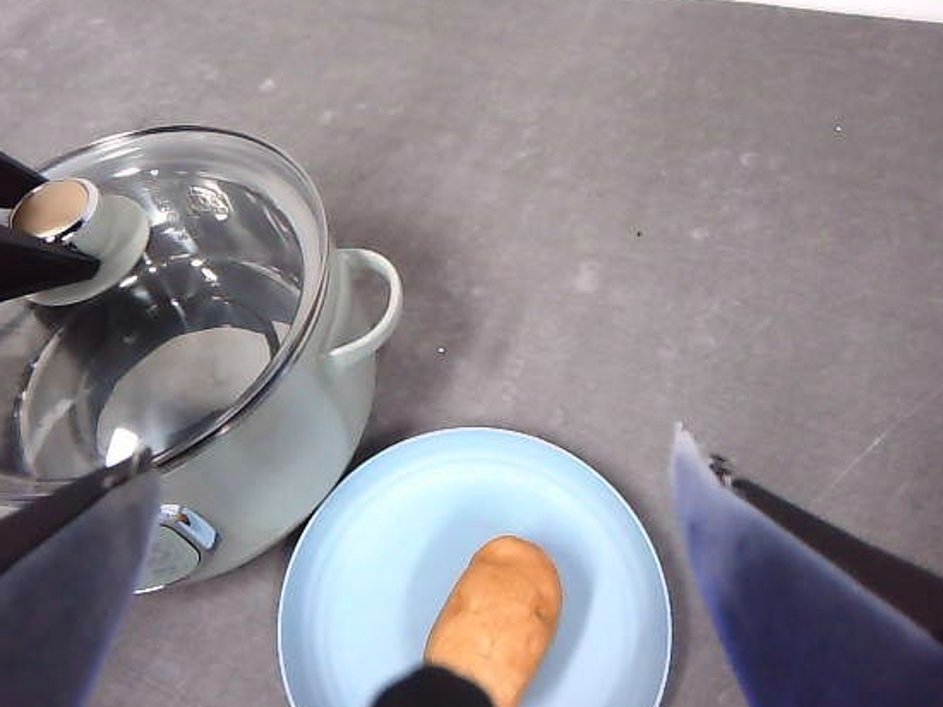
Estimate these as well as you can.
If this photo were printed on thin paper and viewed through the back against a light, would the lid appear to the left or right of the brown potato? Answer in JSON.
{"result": "right"}

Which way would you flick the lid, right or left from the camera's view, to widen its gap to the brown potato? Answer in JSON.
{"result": "left"}

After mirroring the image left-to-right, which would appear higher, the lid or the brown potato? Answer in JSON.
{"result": "the lid"}

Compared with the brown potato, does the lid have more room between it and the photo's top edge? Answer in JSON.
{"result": "no"}

